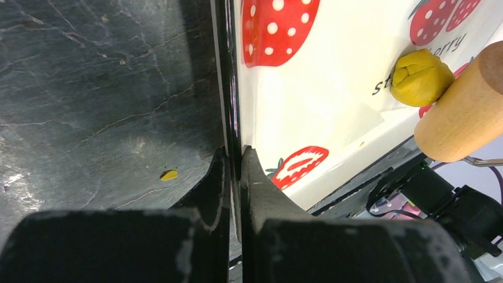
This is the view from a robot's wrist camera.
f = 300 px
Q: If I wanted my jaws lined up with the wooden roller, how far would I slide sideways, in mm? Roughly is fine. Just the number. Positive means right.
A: +140
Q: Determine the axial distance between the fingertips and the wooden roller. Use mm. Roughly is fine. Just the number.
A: 32
